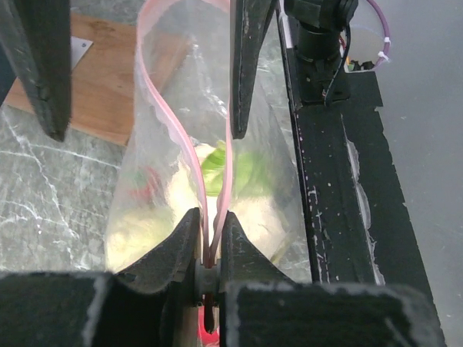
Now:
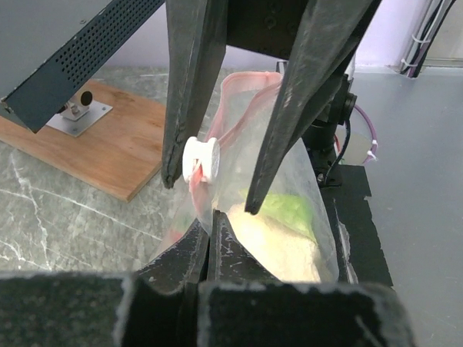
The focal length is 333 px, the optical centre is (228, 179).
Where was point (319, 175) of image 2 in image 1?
[321, 92]
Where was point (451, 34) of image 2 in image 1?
out of view
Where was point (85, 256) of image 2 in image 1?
[96, 208]
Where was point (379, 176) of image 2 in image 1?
[392, 80]
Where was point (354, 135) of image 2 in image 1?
[364, 34]
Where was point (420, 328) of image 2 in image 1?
[431, 242]
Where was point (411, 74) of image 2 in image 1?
out of view
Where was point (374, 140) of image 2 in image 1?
[386, 37]
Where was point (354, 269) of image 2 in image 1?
[364, 189]
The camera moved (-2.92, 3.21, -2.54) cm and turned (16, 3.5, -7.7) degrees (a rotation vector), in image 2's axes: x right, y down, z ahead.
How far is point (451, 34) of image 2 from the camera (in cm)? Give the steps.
Same point in image 1: out of view, so can't triangulate
Estimated depth ≈ 76.2 cm
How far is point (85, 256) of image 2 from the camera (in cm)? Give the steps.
Same point in image 1: (96, 208)
Lens distortion: small
With the camera's turn undone = (96, 208) rotated by (-16, -3.5, 7.7) degrees = (53, 287)
Parallax in x = 53 - 85 = -32 px
Pixels from centre = 53 - 228 = -175 px
Depth = (focal length × move right - pixels from centre × move ahead) / parallax = (333 × (-2.92) - (-175) × (-2.54)) / (-32) = (-972.36 - 444.5) / (-32) = -1416.86 / (-32) = 44.3 cm
